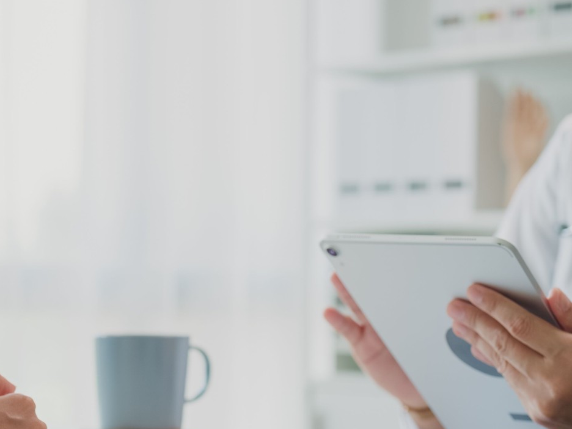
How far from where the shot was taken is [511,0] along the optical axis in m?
2.46

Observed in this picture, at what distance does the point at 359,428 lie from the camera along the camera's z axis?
2628 mm

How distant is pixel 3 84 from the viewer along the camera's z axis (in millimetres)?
2439

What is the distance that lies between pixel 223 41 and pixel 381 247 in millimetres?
2014

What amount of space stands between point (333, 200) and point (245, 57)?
575 mm

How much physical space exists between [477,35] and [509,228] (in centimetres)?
86

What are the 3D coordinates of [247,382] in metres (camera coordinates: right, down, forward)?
(-0.11, 0.48, 3.04)

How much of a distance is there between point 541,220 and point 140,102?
1307 mm

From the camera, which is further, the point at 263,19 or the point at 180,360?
the point at 263,19

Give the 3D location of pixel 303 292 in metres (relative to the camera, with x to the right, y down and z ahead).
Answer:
(0.05, 0.21, 2.85)

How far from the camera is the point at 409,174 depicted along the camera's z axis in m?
2.55

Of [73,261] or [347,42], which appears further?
[347,42]

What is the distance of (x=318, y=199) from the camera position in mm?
3239

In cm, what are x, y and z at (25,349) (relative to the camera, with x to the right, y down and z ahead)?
(-63, 33, 252)

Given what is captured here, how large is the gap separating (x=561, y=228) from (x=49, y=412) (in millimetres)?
1407

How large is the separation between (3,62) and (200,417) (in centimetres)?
112

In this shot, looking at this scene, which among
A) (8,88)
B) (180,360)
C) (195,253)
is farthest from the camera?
(195,253)

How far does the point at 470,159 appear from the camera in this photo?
2443mm

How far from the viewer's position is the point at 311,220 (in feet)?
9.06

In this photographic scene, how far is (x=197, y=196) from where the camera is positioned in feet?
9.52

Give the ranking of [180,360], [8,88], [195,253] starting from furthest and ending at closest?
[195,253] > [8,88] > [180,360]

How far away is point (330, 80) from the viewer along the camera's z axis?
10.4ft
